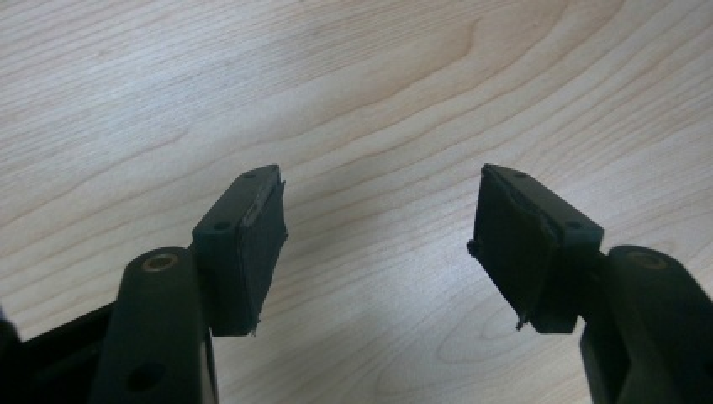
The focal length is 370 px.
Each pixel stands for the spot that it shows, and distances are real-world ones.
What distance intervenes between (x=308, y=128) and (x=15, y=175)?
0.115 m

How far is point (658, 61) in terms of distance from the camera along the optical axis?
176 millimetres

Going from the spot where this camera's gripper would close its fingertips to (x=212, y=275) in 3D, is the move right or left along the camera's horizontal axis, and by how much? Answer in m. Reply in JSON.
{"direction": "left", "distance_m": 0.035}

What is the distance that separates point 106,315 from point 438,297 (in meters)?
0.123

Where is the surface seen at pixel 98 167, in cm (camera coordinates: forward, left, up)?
(14.4, 10.3, 1.4)

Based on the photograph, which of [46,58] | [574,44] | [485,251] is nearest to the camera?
[485,251]

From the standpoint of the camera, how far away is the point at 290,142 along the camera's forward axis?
15.3 centimetres

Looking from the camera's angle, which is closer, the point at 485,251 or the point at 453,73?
the point at 485,251

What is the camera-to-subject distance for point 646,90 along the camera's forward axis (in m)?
0.174

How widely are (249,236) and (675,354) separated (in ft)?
0.249

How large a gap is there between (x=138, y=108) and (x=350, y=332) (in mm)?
126

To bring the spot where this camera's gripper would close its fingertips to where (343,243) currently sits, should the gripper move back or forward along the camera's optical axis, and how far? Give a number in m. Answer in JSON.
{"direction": "forward", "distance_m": 0.047}

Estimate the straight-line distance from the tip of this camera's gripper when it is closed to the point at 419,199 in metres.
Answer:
0.056

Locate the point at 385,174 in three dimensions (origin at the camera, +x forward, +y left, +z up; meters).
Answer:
(0.158, -0.013, 0.012)

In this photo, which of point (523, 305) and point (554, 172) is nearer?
point (523, 305)

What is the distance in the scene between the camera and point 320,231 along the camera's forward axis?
0.153 m

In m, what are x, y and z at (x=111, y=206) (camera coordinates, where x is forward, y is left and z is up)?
(0.144, 0.098, -0.002)

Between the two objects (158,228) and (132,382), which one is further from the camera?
(158,228)

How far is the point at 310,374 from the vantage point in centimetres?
15.0

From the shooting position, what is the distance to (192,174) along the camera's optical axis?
0.148 m

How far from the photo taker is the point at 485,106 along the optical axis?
16.4 centimetres

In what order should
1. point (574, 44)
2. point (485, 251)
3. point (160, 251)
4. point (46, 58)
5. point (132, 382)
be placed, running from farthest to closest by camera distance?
point (574, 44), point (46, 58), point (485, 251), point (160, 251), point (132, 382)

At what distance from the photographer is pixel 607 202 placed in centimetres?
16.9

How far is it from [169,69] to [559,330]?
6.42 inches

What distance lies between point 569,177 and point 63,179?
21.5 centimetres

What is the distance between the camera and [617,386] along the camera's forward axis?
6.1cm

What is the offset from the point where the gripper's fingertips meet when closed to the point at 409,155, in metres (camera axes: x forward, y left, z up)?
(0.052, -0.018, 0.016)
